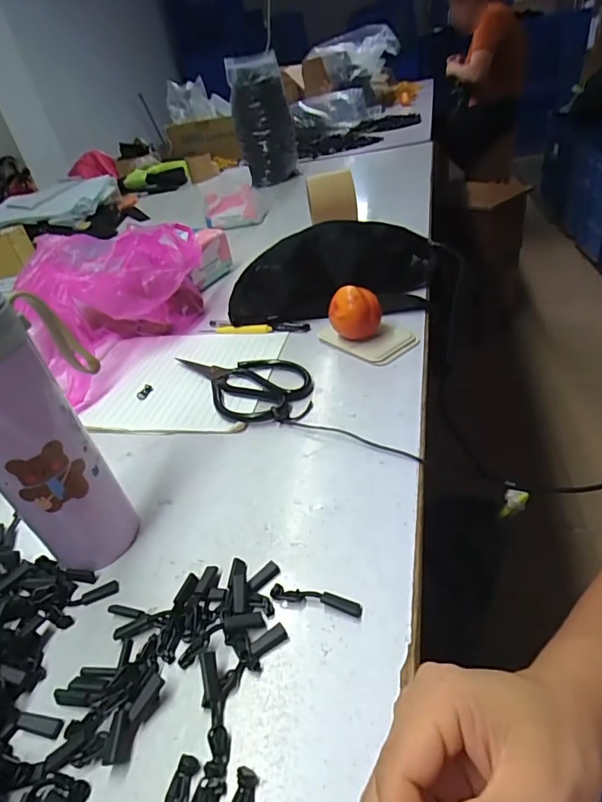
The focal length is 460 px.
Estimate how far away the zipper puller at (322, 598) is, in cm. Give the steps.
Endpoints: (271, 589), (362, 610)
True span ≈ 5.9 cm
Span in the image = √((362 − 271)² + (610 − 589)²) = 93 px
Distance from the camera = focal length × true span ÷ span in the image = 460 × 5.9 ÷ 93 = 29.2 cm
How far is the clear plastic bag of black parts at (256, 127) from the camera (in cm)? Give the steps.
Endpoints: (245, 56), (277, 184)
True span ≈ 34.2 cm
Span in the image = √((277 − 245)² + (184 − 56)²) = 132 px
Distance from the camera = focal length × true span ÷ span in the image = 460 × 34.2 ÷ 132 = 119.2 cm
